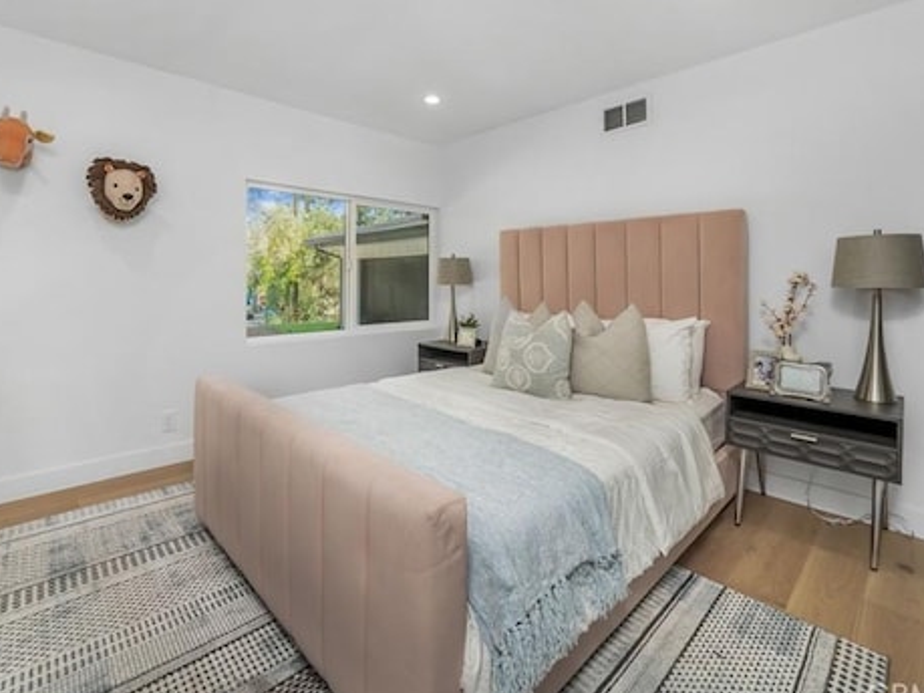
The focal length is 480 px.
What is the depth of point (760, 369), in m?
2.428
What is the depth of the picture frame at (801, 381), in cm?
226.4
